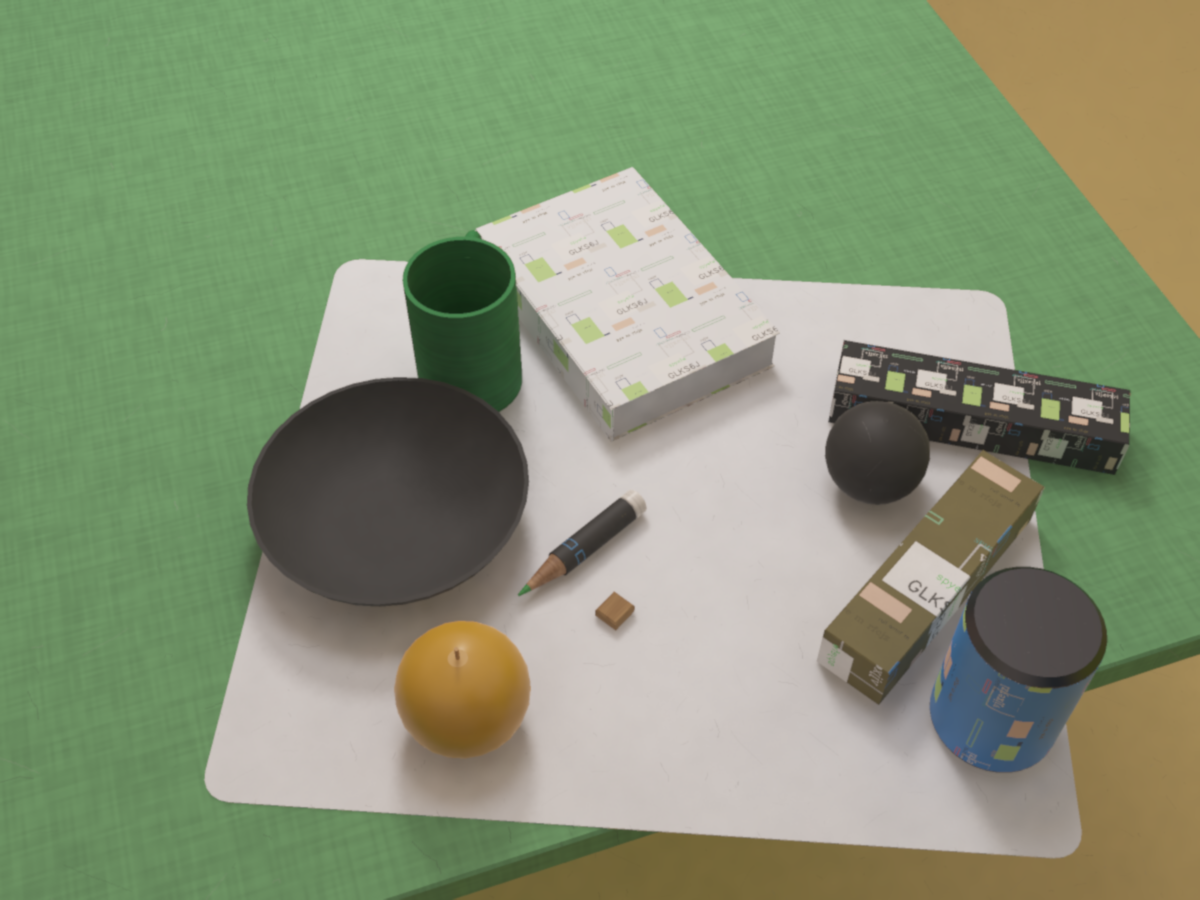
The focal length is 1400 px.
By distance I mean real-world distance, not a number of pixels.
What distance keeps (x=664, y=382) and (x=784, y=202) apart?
0.241 meters

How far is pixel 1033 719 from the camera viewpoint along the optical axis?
746 millimetres

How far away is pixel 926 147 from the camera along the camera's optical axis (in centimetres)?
113.6

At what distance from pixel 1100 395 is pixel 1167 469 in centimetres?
6.9

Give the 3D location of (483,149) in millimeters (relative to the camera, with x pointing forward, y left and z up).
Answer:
(1134, 94, 244)

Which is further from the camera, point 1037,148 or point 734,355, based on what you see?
point 1037,148

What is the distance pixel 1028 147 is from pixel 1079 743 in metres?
0.735

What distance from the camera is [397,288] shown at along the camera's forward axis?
3.405 feet

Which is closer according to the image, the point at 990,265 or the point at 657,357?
the point at 657,357

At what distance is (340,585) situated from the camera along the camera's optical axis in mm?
863

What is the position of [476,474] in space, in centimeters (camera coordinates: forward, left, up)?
(92.0, 8.1, -1.6)

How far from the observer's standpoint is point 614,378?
93.8cm

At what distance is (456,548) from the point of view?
0.892m

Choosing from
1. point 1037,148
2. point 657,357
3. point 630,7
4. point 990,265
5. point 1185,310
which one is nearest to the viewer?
point 657,357

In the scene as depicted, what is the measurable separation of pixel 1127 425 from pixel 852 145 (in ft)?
1.149

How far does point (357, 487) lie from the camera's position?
92.2 cm

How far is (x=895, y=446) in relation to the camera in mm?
869

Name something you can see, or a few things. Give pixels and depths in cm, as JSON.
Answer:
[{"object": "bowl", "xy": [388, 491], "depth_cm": 92.0}, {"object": "mug", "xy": [466, 339], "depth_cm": 89.7}]
